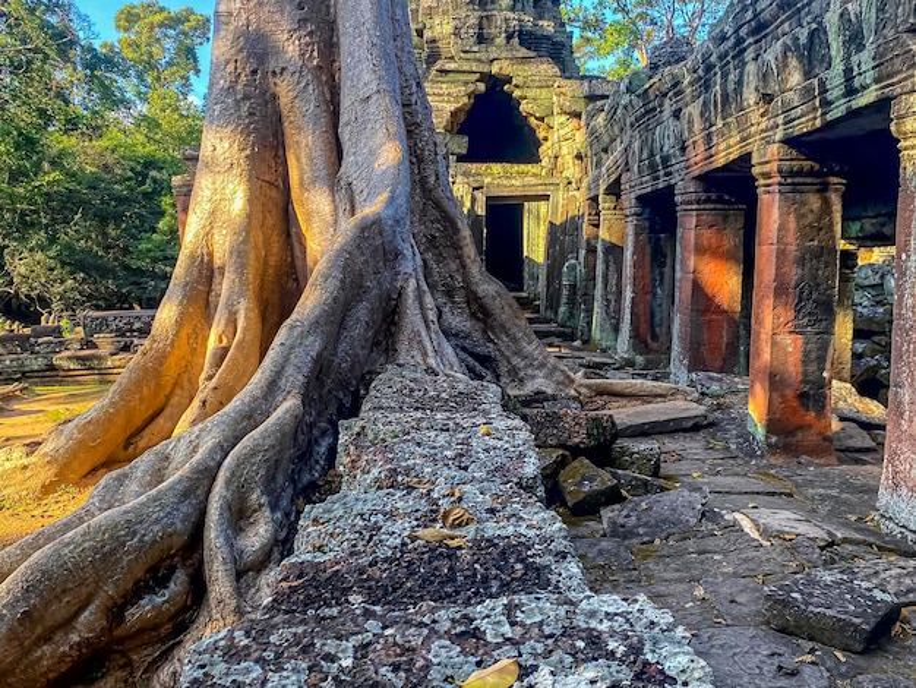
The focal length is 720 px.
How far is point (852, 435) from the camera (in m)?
5.672
